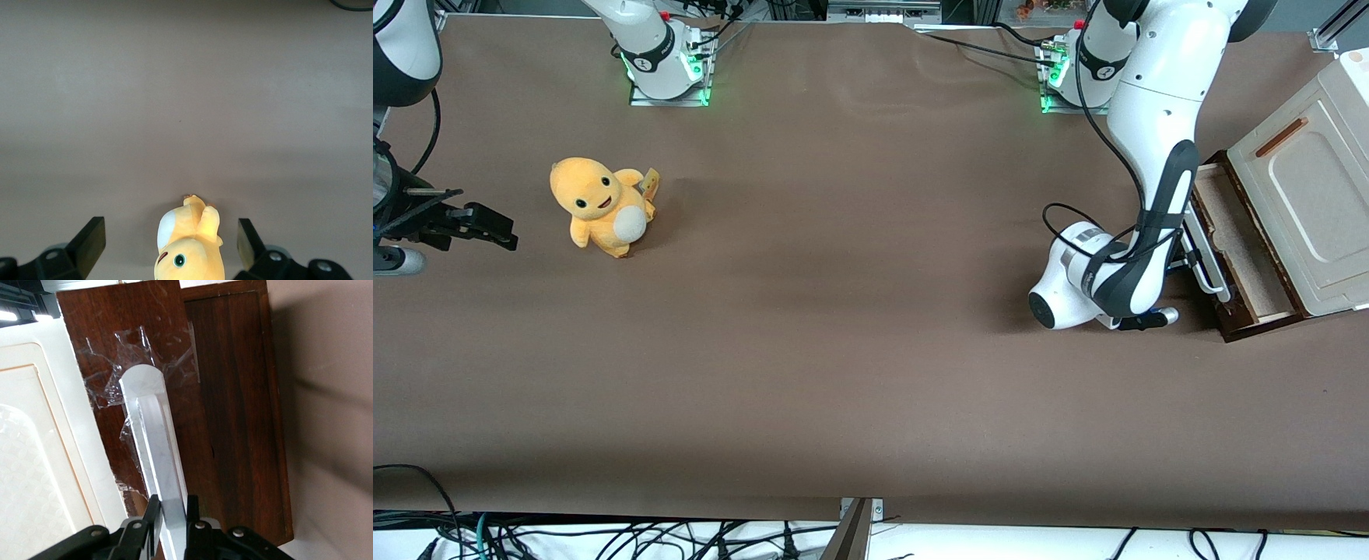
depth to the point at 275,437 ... 0.294 m
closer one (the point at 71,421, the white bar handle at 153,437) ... the white bar handle at 153,437
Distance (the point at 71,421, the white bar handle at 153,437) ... 0.141 m
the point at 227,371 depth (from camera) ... 0.253 m
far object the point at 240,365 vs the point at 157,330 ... the point at 240,365
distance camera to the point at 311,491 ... 0.270 m
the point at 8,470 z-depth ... 0.234 m
